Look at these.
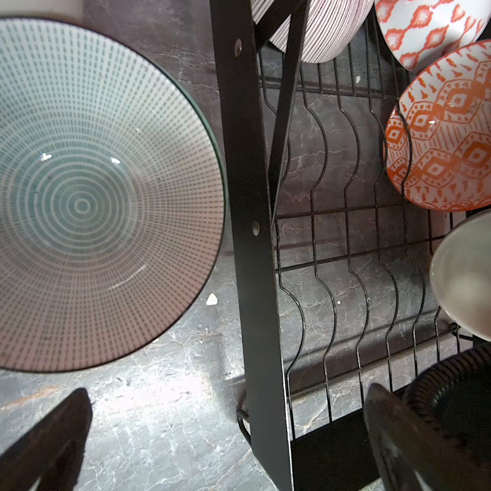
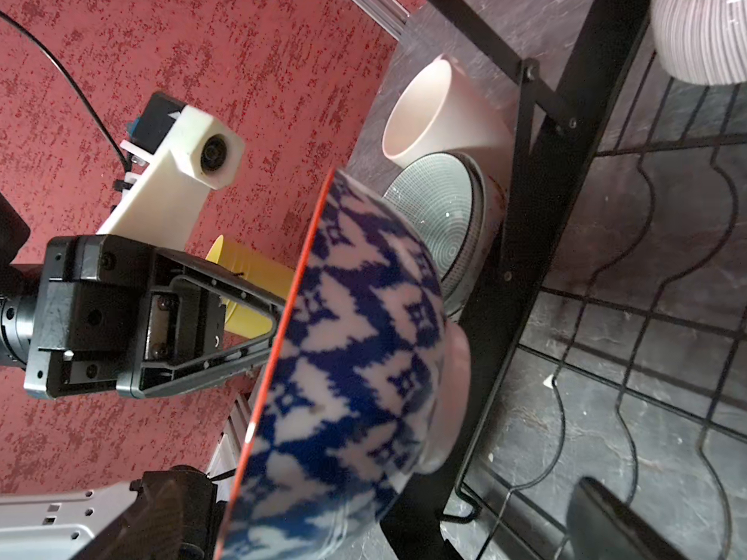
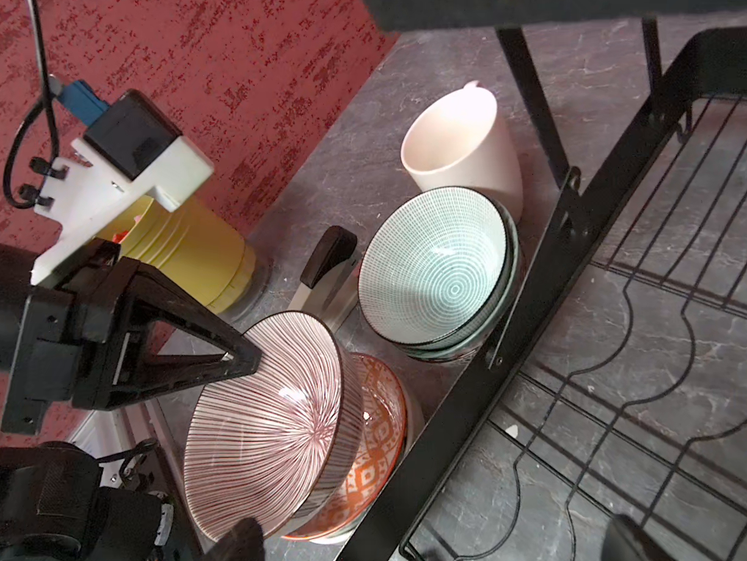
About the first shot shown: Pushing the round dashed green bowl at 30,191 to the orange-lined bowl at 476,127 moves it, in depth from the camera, farther
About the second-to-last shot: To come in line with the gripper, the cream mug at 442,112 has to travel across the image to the left.
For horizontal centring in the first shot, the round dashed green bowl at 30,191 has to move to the right.
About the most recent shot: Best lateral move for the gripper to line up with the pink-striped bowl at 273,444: left.
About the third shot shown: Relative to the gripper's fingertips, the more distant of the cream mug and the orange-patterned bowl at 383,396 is the cream mug.
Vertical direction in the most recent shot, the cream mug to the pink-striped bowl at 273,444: down.
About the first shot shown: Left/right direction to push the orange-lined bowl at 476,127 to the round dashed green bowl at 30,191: left.
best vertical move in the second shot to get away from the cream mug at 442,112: down
